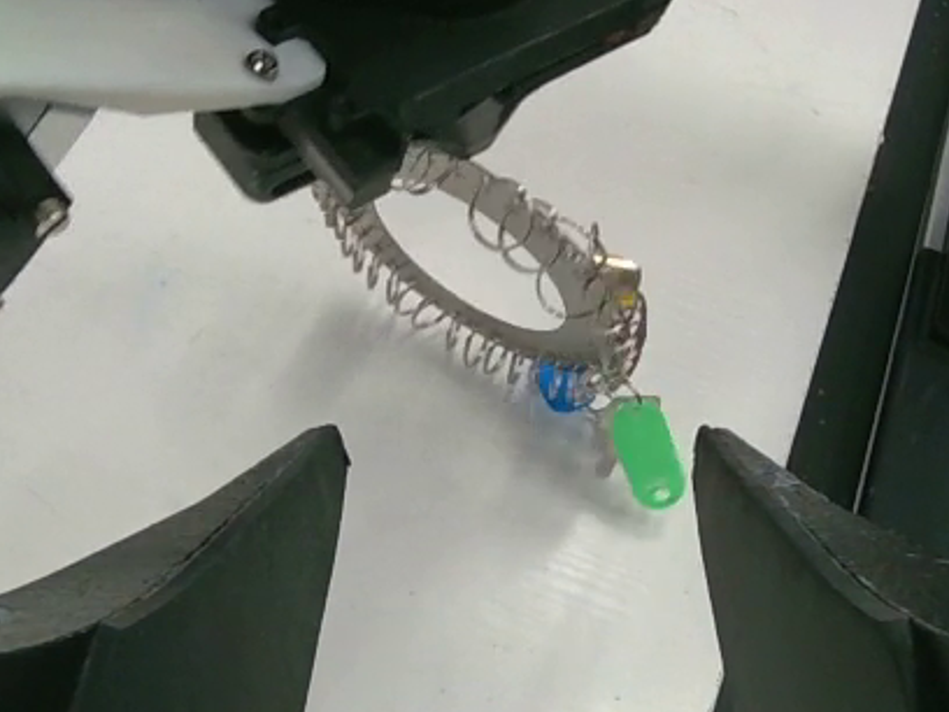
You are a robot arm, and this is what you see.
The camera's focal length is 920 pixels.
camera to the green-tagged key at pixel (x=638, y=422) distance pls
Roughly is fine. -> 0.36 metres from the camera.
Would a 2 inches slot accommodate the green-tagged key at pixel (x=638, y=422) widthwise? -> yes
